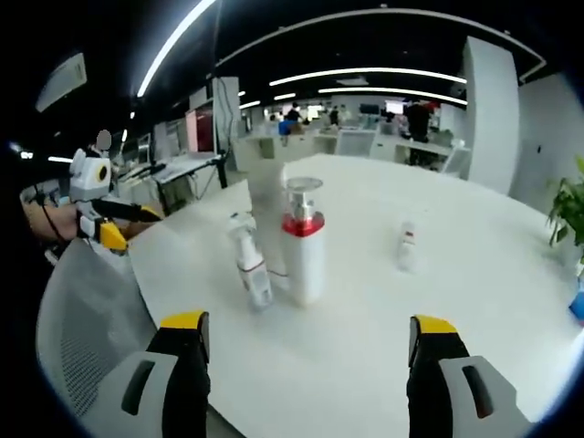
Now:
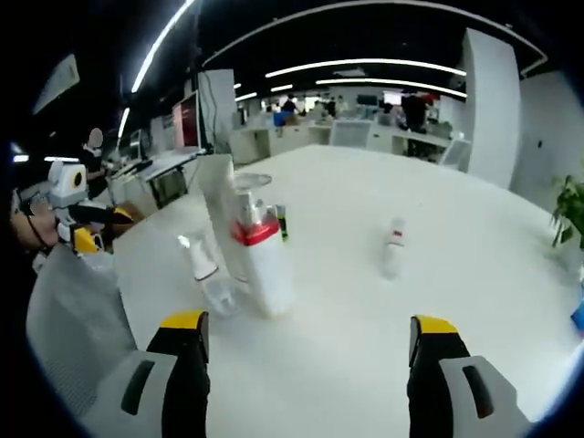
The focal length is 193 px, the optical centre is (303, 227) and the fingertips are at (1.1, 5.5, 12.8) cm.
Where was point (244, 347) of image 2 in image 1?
[277, 334]
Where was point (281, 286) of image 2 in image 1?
[317, 278]
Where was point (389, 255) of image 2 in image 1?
[404, 252]
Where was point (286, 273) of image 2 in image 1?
[322, 266]
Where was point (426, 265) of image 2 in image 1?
[435, 262]
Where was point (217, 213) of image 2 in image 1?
[265, 210]
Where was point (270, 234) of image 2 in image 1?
[317, 228]
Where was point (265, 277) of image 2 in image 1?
[308, 269]
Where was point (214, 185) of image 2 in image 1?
[264, 185]
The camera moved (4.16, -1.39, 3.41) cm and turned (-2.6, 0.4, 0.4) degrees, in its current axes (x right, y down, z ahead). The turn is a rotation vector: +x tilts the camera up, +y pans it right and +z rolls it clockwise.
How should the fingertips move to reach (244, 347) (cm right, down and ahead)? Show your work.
Same point in image 1: (277, 334)
Lens distortion: too large to triangulate
Estimated depth ≈ 18.5 cm
Right of the camera ≈ -6.9 cm
Down from the camera ≈ 13.9 cm
Offset = (right, down, depth) - fingertips = (-6.9, 13.9, 18.5) - (1.1, 5.5, 12.8) = (-8.0, 8.4, 5.7) cm
Between the fingers? no
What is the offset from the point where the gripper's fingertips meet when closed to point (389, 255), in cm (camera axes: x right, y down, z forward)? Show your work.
Same point in image 1: (404, 252)
Lens distortion: too large to triangulate
Estimated depth ≈ 27.4 cm
Right of the camera ≈ 13.3 cm
Down from the camera ≈ 4.4 cm
Offset = (right, down, depth) - fingertips = (13.3, 4.4, 27.4) - (1.1, 5.5, 12.8) = (12.2, -1.1, 14.6) cm
Between the fingers? no
